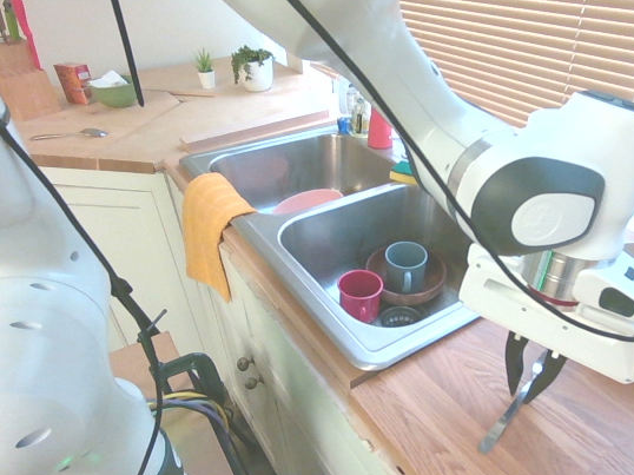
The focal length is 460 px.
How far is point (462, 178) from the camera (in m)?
0.363
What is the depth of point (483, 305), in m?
0.517
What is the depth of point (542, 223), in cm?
35.0
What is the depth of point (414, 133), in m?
0.424
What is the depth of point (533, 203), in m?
0.339
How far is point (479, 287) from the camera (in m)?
0.512
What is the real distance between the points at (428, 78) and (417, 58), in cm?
2.0
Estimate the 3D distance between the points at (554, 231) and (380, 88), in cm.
18.3
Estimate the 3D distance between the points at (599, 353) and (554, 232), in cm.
16.5
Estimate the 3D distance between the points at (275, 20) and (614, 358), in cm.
40.8
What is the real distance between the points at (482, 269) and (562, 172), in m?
0.179
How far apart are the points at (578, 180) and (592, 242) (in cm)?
7.9
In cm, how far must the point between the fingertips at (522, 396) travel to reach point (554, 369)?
7.5
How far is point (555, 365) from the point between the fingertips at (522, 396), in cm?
8.0
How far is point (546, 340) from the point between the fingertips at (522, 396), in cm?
10.8
